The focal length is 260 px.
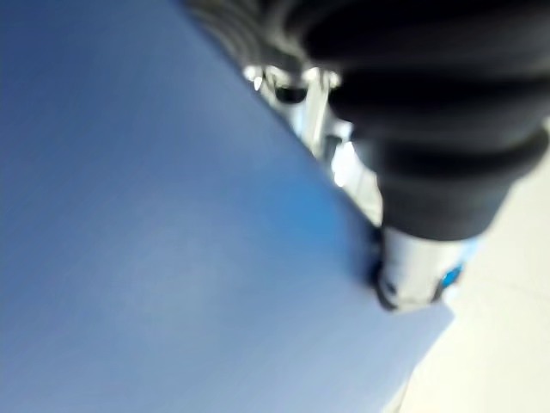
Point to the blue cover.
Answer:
(155, 242)

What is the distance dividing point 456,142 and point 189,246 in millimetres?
58

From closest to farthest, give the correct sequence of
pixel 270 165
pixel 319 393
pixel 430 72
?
pixel 430 72, pixel 270 165, pixel 319 393

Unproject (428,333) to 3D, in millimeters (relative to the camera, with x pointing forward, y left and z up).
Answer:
(122, -68, -57)

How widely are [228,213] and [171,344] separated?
3.4 centimetres

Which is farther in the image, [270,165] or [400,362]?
[400,362]

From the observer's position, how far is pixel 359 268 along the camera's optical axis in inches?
3.35

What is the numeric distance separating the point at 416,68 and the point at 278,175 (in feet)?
0.11

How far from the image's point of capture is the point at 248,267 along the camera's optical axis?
2.66 inches

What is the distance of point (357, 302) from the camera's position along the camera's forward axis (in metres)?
0.09

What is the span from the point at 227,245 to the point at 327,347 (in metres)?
0.07

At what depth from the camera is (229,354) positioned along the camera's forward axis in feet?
0.26

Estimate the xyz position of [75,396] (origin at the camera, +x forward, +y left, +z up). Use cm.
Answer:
(6.2, 5.1, -4.5)

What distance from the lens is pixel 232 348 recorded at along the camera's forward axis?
0.252ft

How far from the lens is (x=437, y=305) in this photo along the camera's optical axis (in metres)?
0.11

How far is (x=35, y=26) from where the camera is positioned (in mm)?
37

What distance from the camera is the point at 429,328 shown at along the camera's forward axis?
0.393 ft

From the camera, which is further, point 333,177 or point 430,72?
point 333,177
